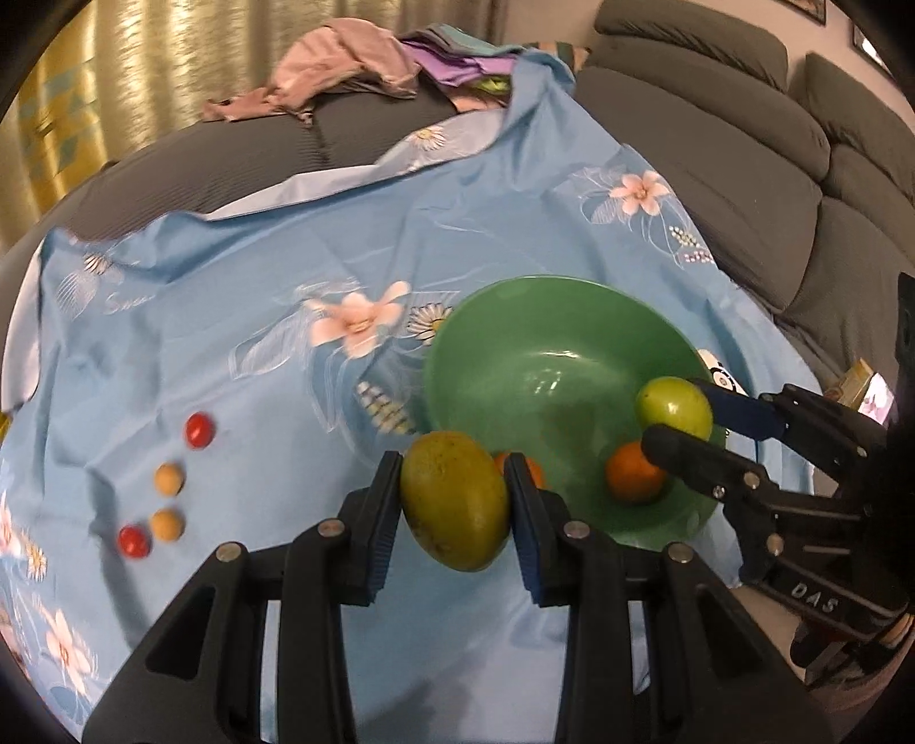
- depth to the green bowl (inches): 11.6
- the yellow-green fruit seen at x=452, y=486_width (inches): 1.2
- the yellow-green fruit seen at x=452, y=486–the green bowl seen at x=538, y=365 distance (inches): 8.5
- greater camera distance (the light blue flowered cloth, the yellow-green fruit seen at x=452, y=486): light blue flowered cloth
